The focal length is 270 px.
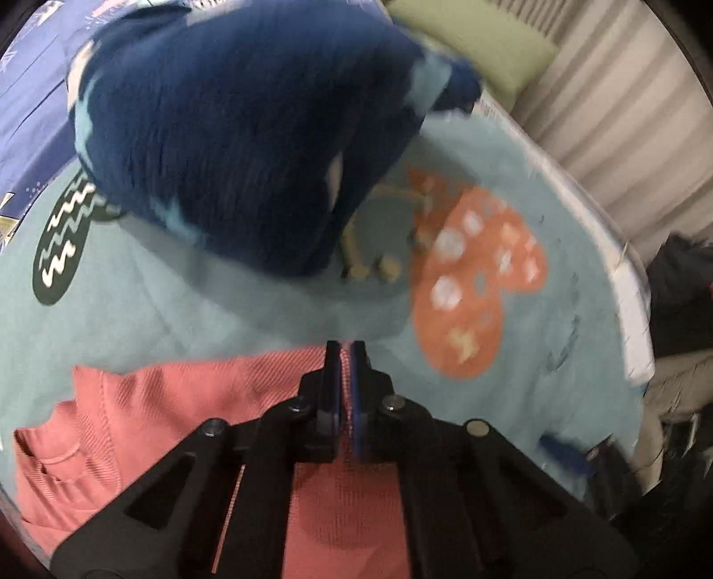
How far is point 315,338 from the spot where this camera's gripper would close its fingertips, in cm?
1.8

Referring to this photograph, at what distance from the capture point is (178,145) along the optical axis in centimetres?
6.8

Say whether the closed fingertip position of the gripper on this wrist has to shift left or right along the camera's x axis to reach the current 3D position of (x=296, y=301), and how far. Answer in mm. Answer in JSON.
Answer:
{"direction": "left", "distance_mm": 25}

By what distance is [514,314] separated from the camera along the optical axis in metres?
0.17

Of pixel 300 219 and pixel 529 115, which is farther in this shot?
pixel 529 115

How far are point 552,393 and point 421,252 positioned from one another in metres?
0.15

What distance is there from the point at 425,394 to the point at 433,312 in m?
0.05

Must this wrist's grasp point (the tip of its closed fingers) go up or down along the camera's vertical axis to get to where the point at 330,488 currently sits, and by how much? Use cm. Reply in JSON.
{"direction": "down", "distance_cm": 6.0}

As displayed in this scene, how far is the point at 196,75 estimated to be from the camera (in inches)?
2.19

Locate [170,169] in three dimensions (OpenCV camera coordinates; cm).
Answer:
(-5.8, -3.8, 7.3)

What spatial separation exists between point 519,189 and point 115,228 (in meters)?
0.38

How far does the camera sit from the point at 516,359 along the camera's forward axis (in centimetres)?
15.5

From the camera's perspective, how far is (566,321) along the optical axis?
7.01 inches

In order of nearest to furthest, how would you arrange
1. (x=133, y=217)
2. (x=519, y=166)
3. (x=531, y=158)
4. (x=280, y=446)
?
(x=280, y=446), (x=133, y=217), (x=519, y=166), (x=531, y=158)

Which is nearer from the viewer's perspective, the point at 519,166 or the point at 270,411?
the point at 270,411

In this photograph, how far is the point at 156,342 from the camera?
0.12 metres

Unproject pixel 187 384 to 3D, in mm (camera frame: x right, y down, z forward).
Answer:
(-76, 50, 111)

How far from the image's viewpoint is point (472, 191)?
0.672ft

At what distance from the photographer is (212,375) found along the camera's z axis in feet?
0.38

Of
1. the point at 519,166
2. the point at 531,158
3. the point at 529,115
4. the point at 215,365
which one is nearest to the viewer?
the point at 215,365

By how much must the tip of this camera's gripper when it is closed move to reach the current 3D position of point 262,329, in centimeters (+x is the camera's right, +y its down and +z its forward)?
(-4.2, -1.0, 0.5)

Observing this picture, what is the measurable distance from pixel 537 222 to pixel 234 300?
28.7 centimetres

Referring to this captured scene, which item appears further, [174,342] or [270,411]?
[174,342]

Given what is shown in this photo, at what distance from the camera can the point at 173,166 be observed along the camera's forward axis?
72mm

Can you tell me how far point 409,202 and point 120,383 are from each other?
0.686ft

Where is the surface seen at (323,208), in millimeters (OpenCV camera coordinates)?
(-8, -27, 101)

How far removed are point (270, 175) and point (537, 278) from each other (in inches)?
8.46
